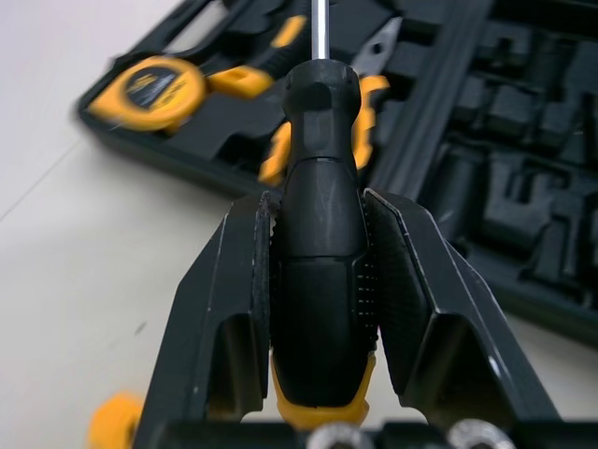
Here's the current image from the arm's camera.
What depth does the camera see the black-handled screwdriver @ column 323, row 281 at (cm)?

It's 7.2 cm away.

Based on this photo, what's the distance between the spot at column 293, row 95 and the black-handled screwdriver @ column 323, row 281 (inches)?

That's roughly 2.1 in.

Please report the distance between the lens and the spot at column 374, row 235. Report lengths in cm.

About 8.1 cm.

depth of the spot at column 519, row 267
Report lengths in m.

That's 0.172 m.

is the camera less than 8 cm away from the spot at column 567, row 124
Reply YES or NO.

NO

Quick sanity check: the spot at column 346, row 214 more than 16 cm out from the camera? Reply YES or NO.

NO

